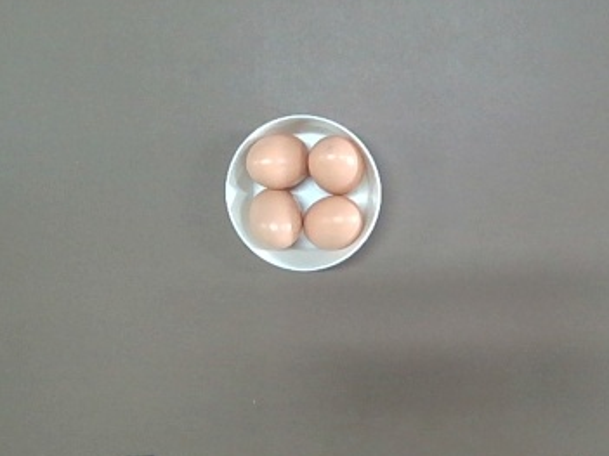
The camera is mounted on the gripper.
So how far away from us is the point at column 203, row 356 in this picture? 60.0 cm
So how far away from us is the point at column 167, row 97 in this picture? 57.7 cm
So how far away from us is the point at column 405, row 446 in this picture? 58.0 cm
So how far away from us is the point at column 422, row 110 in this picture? 54.3 cm
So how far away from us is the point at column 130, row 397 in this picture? 61.5 cm
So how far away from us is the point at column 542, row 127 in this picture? 52.8 cm
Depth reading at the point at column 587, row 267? 53.6 cm
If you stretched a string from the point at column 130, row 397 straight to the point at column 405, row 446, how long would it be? 24.4 cm
